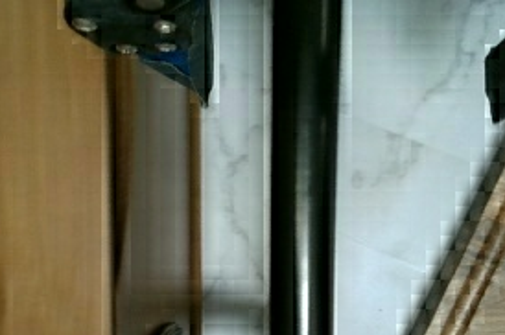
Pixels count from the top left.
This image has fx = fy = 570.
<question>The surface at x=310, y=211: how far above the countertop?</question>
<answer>81 millimetres</answer>
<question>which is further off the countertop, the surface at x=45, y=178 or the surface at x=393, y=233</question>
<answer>the surface at x=45, y=178</answer>
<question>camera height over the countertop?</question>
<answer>258 millimetres</answer>
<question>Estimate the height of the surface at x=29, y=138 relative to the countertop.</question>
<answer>126 millimetres</answer>
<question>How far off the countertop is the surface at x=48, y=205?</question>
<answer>126 millimetres</answer>
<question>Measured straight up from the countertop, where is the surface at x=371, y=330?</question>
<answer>0 millimetres</answer>
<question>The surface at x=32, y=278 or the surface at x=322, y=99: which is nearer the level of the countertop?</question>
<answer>the surface at x=322, y=99</answer>
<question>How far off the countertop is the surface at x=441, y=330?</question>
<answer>15 millimetres</answer>
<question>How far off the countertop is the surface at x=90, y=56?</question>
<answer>126 millimetres</answer>
